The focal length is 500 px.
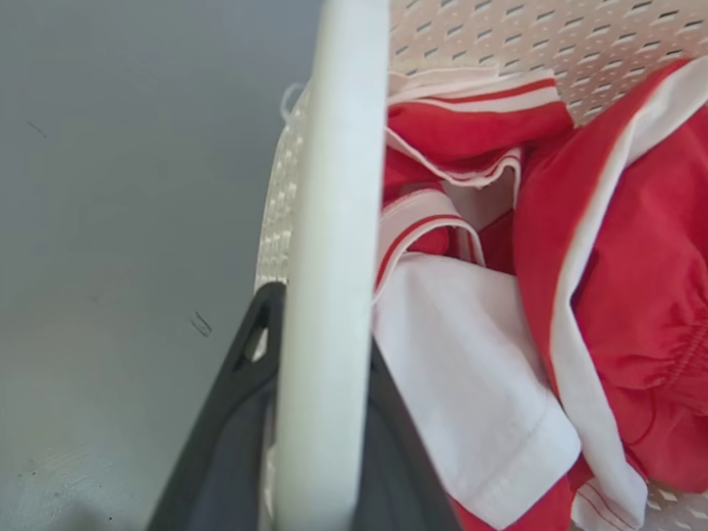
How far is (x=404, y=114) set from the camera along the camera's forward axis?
0.190 metres

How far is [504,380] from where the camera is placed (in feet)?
0.563

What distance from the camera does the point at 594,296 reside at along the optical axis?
0.175 meters

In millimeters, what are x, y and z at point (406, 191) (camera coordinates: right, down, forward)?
(20, -29, 194)

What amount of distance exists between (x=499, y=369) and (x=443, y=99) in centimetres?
10.1

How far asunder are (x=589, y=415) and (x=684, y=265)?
5.8 cm

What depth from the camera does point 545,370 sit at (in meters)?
0.177

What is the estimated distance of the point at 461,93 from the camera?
195mm

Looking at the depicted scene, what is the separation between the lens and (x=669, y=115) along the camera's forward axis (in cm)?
16.5

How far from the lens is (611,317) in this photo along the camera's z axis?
0.175 metres

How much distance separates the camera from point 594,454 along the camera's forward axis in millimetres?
191

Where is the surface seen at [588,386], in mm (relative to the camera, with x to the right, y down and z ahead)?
(78, 41, 176)

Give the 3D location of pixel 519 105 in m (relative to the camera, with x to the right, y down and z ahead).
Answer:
(0.062, -0.061, 0.199)

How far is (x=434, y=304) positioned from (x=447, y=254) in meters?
0.028

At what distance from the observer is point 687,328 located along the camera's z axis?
0.174 meters

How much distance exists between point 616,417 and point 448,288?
86 mm
